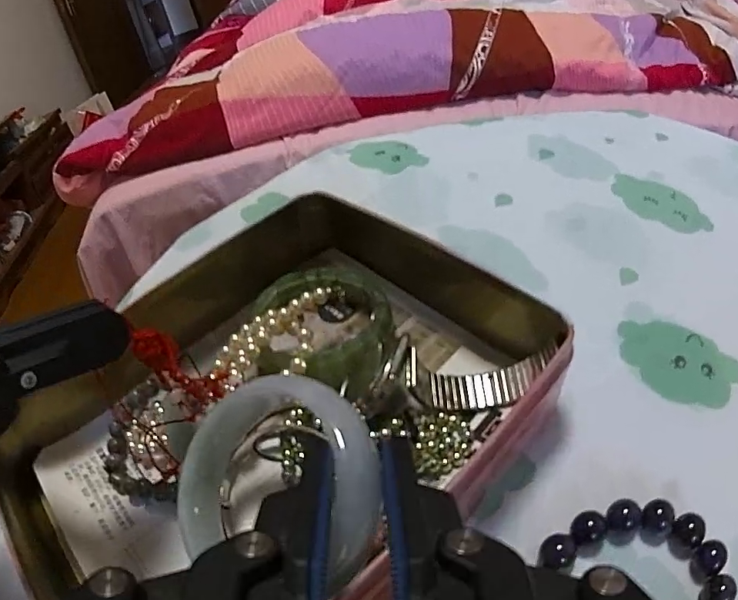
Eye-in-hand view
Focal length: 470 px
**Question:** For this image, determine the depth of the spot at pixel (136, 555). Measure in inches. Answer in a sentence.
**Answer:** From where the picture was taken, the spot at pixel (136, 555) is about 5.8 inches away.

**Question:** Estimate how far from the lens the spot at pixel (33, 108) is. Measure in inches. Answer in a sentence.
**Answer:** The z-distance from the camera to the spot at pixel (33, 108) is 81.0 inches.

**Question:** How far is the spot at pixel (291, 25) from me, looking through this camera, in inches? Answer in a sentence.
**Answer:** The spot at pixel (291, 25) has a depth from the camera of 33.4 inches.

**Question:** Compute the depth of the spot at pixel (546, 348) in camera coordinates. Measure in inches. Answer in a sentence.
**Answer:** In camera coordinates, the spot at pixel (546, 348) has a depth of 6.7 inches.

**Question:** Any idea how far the spot at pixel (33, 108) is from the spot at pixel (719, 104), in inches? Answer in a sentence.
**Answer:** From the spot at pixel (33, 108) to the spot at pixel (719, 104) it is 119.8 inches.

**Question:** For the log: distance between the spot at pixel (136, 555) and the spot at pixel (291, 25), in inches? Answer in a sentence.
**Answer:** The vector from the spot at pixel (136, 555) to the spot at pixel (291, 25) has a length of 38.3 inches.

**Question:** Depth estimate for the spot at pixel (134, 188), please. Measure in inches. Answer in a sentence.
**Answer:** Along the camera's viewing axis, the spot at pixel (134, 188) is 28.5 inches out.

